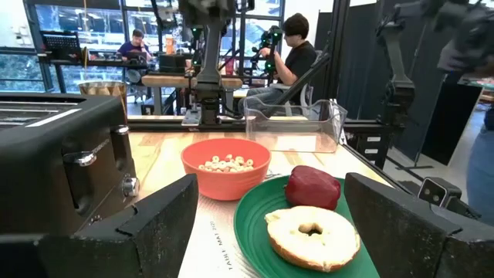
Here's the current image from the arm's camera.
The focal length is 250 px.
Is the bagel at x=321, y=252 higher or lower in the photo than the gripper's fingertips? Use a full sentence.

The bagel at x=321, y=252 is lower in the photo.

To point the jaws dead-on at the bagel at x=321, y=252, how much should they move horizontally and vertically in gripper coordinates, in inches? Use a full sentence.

The sideways and vertical offset from the gripper's axis to the bagel at x=321, y=252 is 2.7 in right and 5.9 in down.

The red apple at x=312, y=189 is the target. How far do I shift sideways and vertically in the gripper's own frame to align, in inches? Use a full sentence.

The sideways and vertical offset from the gripper's axis to the red apple at x=312, y=189 is 3.1 in right and 5.0 in down.

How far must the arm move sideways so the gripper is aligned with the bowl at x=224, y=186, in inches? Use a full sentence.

The side offset from the fingertips to the bowl at x=224, y=186 works out to 1.9 in left.

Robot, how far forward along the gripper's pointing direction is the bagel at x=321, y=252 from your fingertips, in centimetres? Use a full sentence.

The fingertips would draw even with the bagel at x=321, y=252 after a forward move of 11.8 cm.

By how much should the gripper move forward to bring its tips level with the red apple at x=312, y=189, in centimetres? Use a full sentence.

The forward distance from the fingertips along the gripper's axis to the red apple at x=312, y=189 is 21.1 cm.

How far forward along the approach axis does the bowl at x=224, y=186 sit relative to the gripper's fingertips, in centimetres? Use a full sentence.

The axial distance from the jaws to the bowl at x=224, y=186 is 22.6 cm.

